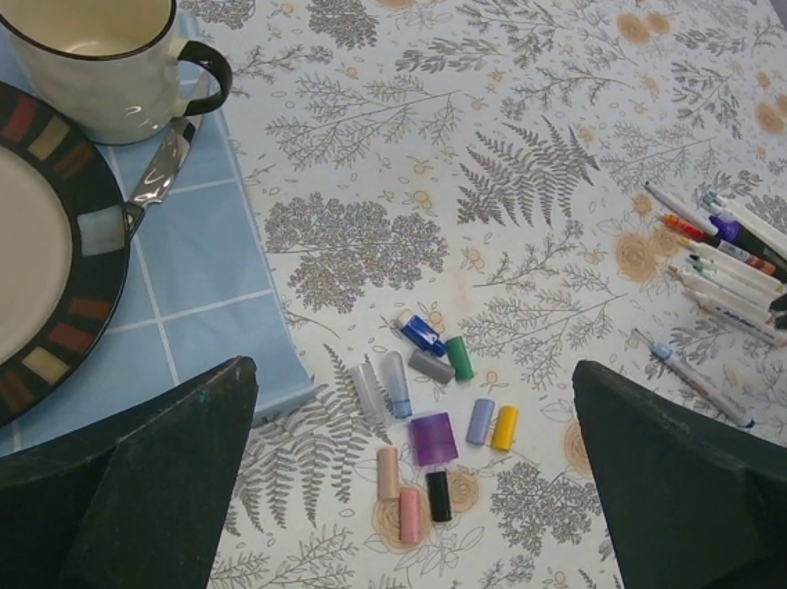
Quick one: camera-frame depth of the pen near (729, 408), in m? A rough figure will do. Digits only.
0.44
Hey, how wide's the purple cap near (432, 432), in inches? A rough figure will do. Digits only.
1
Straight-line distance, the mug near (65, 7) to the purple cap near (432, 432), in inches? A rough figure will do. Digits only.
13
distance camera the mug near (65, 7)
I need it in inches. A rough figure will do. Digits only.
12
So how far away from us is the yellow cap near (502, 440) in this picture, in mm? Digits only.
367
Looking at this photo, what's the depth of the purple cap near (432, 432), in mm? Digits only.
346
